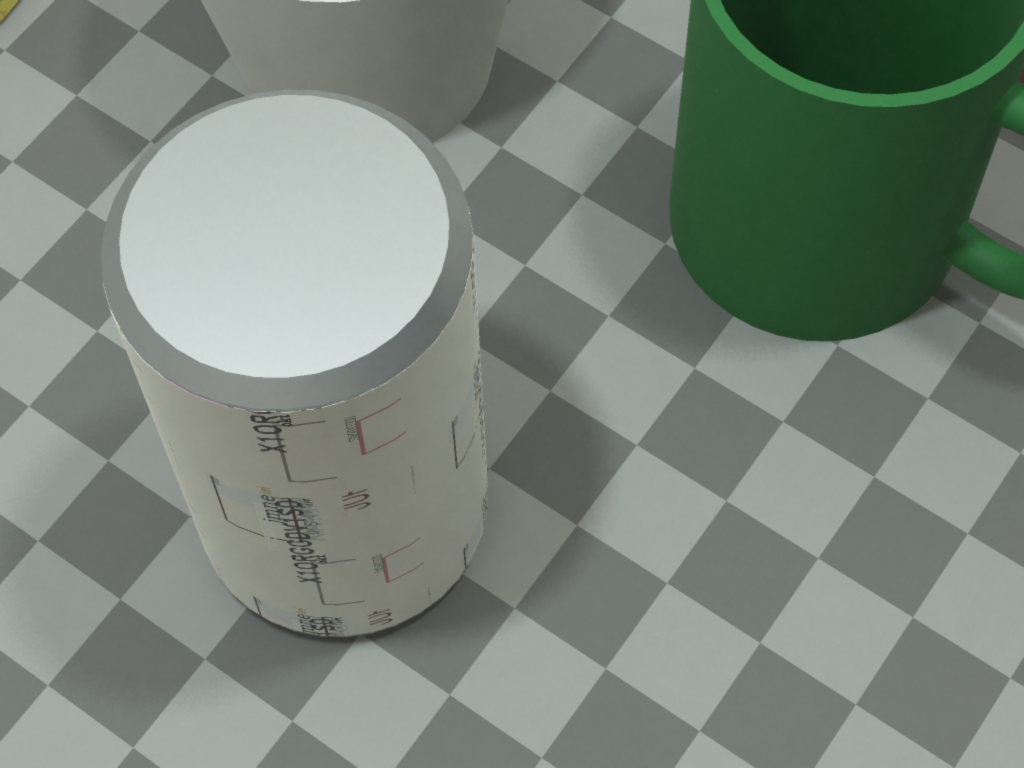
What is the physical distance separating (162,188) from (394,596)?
11.4 centimetres

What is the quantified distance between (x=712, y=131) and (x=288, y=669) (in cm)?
15.0

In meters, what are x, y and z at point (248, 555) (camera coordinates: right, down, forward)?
(-0.054, 0.035, 0.409)

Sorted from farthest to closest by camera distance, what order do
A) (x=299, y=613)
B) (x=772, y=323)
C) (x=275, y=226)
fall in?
(x=772, y=323) → (x=299, y=613) → (x=275, y=226)

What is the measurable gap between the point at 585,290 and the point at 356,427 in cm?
14.4

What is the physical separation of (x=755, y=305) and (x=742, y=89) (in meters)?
0.078

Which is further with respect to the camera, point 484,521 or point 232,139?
point 484,521

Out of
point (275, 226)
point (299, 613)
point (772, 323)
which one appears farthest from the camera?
point (772, 323)

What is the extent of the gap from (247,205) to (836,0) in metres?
0.180

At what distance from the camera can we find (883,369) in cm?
47.6

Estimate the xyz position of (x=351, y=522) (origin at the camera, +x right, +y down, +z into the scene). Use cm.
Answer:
(-3.1, 2.7, 38.8)

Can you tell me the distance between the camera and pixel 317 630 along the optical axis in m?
0.440

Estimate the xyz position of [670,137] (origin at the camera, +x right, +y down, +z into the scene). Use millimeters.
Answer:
(40, -62, 506)

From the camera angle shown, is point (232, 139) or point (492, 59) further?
point (492, 59)

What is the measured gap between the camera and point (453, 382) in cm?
37.0

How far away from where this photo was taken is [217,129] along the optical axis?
1.190 ft

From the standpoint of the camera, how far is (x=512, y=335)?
481 millimetres

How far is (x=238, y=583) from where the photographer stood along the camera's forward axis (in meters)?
0.433

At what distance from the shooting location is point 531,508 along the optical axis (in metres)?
0.461

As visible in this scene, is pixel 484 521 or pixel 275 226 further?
pixel 484 521

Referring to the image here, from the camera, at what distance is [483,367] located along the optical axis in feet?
1.567

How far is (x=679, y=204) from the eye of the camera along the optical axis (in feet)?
1.560

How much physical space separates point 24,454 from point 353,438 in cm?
14.1
